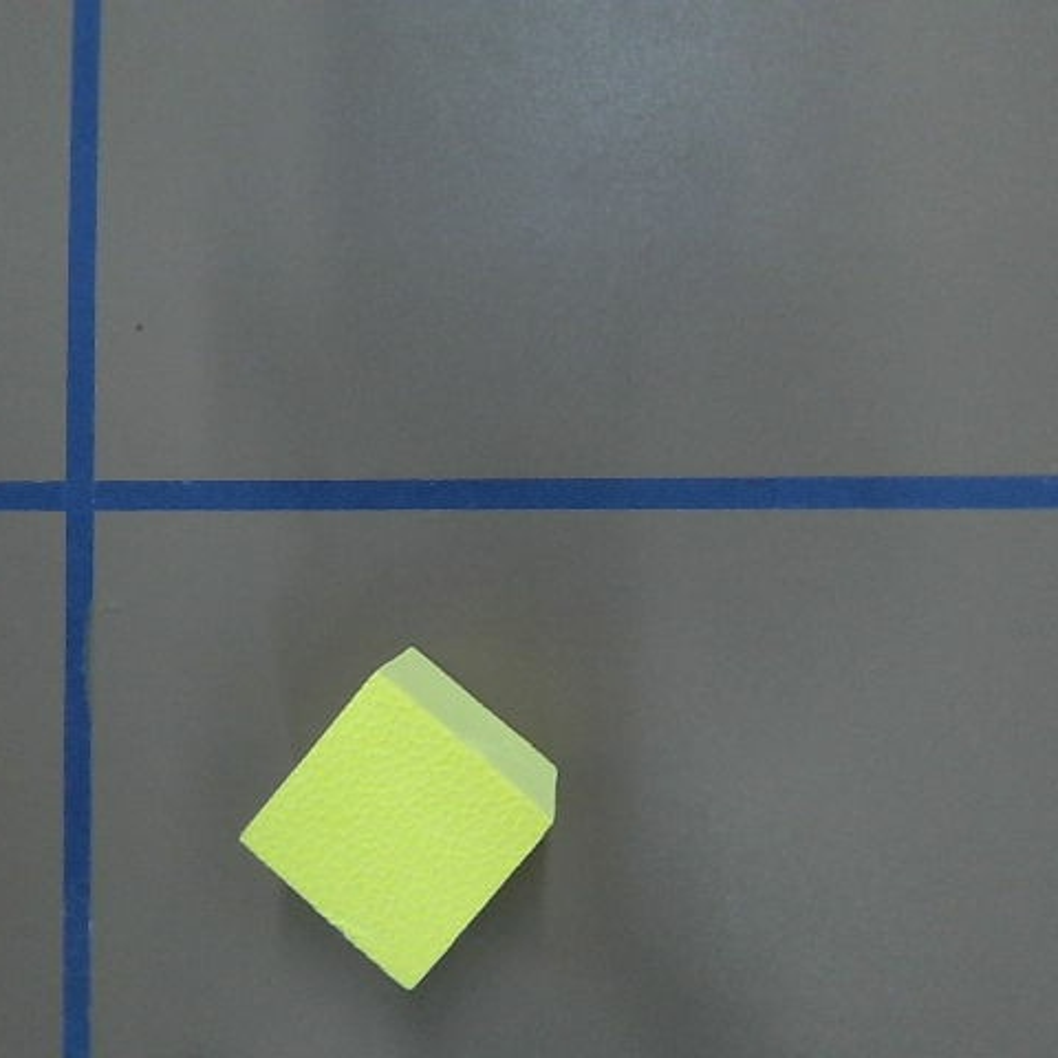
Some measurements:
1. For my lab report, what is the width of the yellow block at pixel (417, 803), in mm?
I'd put it at 60 mm.
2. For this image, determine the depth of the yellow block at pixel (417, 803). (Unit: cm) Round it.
I'd say 26 cm.
